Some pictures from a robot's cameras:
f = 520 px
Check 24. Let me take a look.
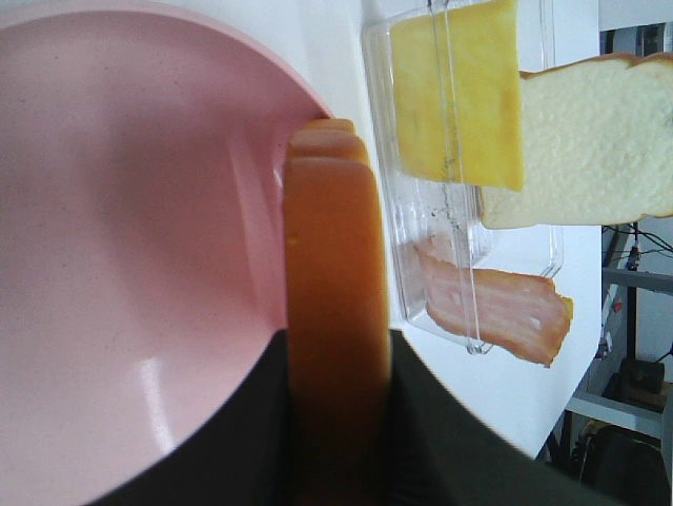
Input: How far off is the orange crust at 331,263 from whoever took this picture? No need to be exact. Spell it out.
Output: ninety-one millimetres
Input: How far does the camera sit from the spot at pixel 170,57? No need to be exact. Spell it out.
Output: one hundred seventy-one millimetres
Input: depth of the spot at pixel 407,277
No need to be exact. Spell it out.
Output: three hundred eleven millimetres
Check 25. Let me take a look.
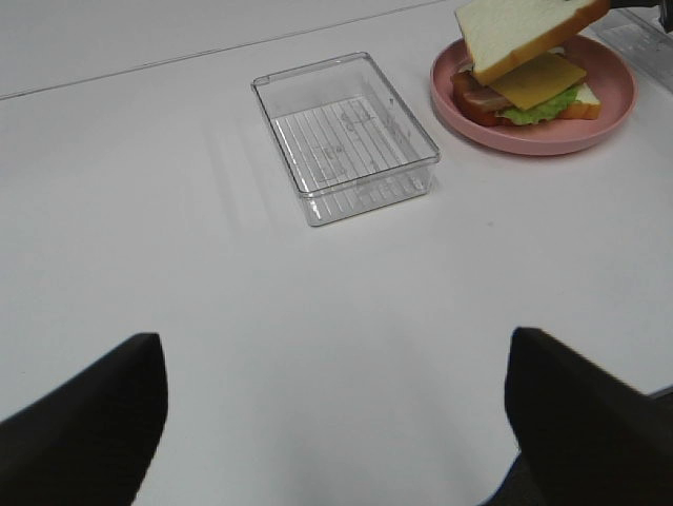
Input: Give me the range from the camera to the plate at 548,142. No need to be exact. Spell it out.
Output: four hundred ninety-six millimetres
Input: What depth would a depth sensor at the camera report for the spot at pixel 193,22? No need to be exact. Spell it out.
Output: seven hundred thirty-seven millimetres
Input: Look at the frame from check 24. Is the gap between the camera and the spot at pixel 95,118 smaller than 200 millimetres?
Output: yep
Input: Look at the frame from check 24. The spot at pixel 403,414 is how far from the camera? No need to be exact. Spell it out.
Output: eighty-nine millimetres
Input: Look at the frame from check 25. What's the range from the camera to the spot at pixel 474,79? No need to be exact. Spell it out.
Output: five hundred fifty-two millimetres
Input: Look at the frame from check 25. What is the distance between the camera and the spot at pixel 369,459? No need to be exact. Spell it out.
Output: three hundred forty millimetres
